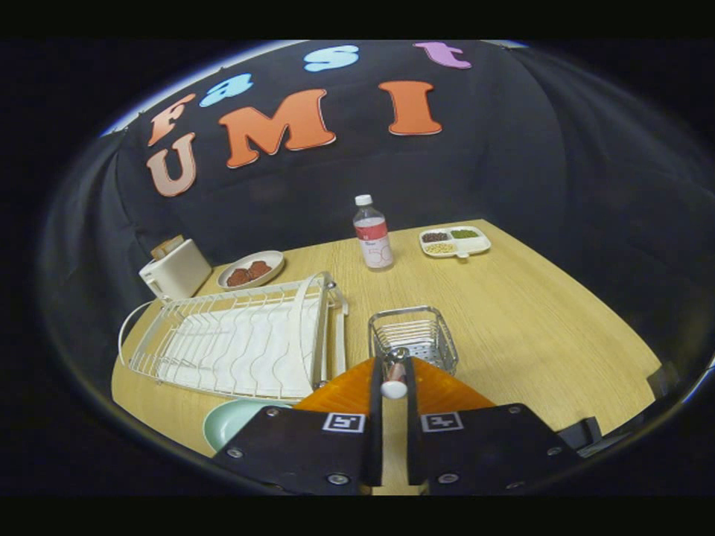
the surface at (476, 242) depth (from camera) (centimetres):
48
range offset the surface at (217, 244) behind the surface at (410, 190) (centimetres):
11
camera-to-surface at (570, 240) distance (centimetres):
65
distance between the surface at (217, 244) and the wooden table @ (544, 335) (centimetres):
91
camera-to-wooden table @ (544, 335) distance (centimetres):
24
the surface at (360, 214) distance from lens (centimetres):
42
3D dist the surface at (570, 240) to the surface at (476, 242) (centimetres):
56
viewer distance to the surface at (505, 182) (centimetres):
59
